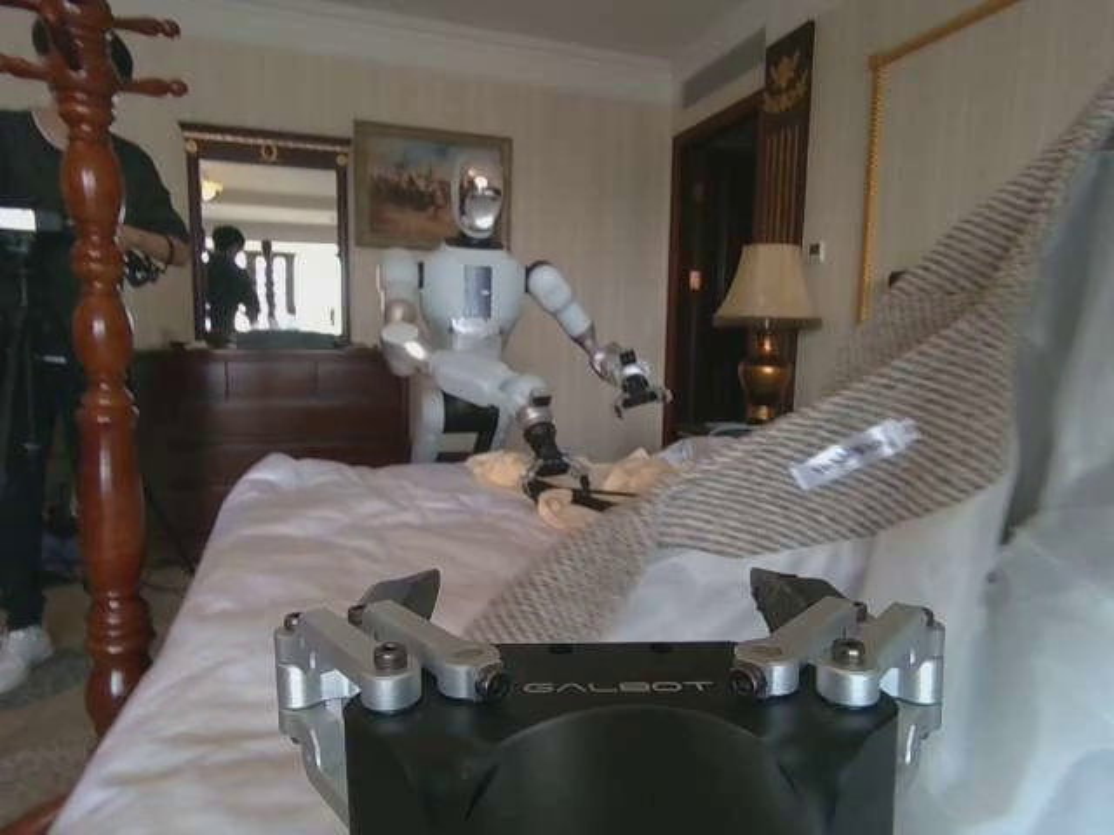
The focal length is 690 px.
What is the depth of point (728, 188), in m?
3.917
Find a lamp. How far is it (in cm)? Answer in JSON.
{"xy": [768, 303], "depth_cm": 267.0}
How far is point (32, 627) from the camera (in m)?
1.966
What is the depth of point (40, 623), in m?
2.009
